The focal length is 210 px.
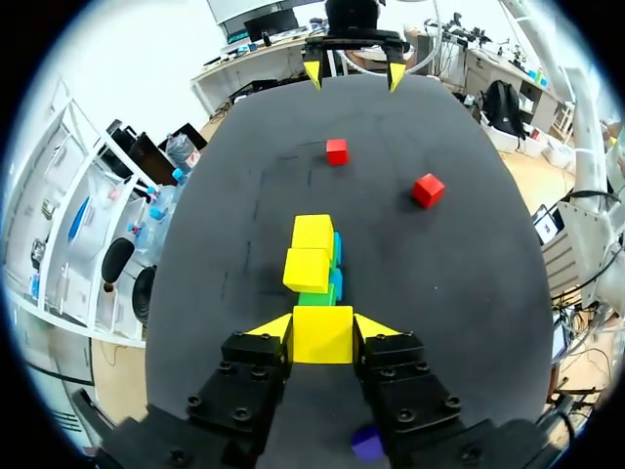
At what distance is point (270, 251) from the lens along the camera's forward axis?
27.2cm

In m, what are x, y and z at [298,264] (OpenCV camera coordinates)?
(-0.019, 0.020, 0.160)

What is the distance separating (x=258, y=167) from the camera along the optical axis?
0.354 meters

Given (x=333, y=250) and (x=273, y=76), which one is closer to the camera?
(x=333, y=250)

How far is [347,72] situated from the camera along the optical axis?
183.4 cm

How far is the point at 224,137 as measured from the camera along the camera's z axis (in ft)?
1.452

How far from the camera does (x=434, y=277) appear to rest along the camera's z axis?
8.54 inches

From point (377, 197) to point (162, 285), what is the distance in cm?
39.1

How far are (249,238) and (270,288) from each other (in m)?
0.084

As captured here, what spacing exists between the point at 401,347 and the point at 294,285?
100 mm

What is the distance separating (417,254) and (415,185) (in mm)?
93

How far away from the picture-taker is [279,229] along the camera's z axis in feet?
0.933

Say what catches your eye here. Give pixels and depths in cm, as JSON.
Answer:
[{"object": "yellow cube", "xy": [322, 335], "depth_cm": 10.4}]

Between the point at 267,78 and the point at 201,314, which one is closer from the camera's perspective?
the point at 201,314

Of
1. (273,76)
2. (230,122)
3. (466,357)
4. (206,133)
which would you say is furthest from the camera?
(273,76)

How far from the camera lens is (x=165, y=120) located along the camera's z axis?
1.504 meters

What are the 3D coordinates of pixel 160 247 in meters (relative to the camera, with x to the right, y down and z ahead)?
(-0.941, 0.051, 0.926)

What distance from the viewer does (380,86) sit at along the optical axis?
0.433 m
